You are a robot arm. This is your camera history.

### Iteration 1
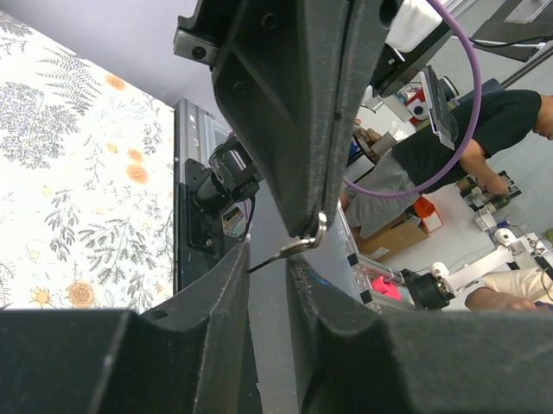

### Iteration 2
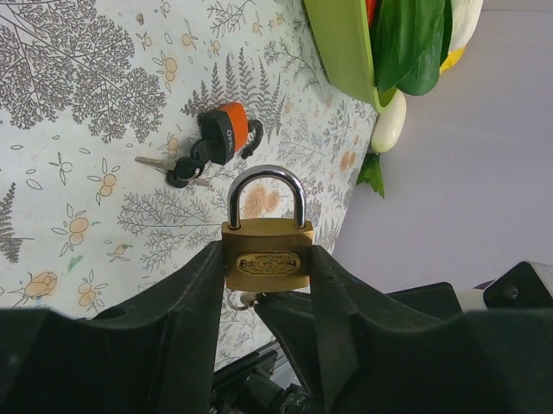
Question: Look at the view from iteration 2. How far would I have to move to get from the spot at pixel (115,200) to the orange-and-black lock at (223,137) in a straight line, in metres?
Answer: It comes to 0.101 m.

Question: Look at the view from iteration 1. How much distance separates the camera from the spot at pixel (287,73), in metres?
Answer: The depth is 0.122 m.

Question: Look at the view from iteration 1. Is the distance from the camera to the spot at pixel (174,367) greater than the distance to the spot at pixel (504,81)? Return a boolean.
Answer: false

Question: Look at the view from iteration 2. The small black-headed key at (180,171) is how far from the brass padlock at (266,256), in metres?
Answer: That's roughly 0.159 m.

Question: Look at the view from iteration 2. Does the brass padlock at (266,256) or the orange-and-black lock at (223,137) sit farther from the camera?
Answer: The orange-and-black lock is further away.

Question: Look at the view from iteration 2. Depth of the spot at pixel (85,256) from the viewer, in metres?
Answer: It's roughly 0.239 m from the lens.

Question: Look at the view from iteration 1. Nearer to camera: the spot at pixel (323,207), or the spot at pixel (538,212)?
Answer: Going with the spot at pixel (323,207).

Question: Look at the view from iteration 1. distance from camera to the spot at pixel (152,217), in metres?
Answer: It's about 0.506 m away.

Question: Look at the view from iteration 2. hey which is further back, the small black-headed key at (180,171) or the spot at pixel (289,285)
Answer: That would be the small black-headed key at (180,171).

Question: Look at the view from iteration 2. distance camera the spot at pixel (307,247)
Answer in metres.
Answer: 0.138 m.

